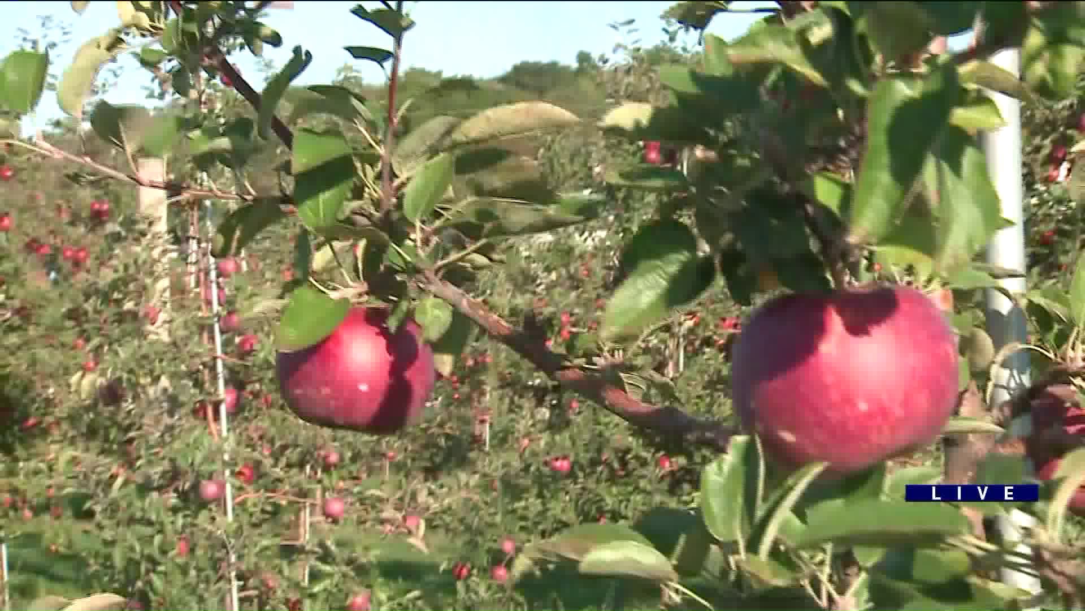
[request] How far into the scene is the green leaf at (898, 148), counting from the camera? Tell me briefly.
[reply] The green leaf at (898, 148) sits about 62.2 cm away.
[request] What would you say the width of the large red apple at (846, 376) is? Tell me briefly.
[reply] Best guess: 9.1 cm.
[request] From where this photo was taken, how far away is the large red apple at (846, 376)? Tell me briefly.
[reply] That's 69.5 cm.
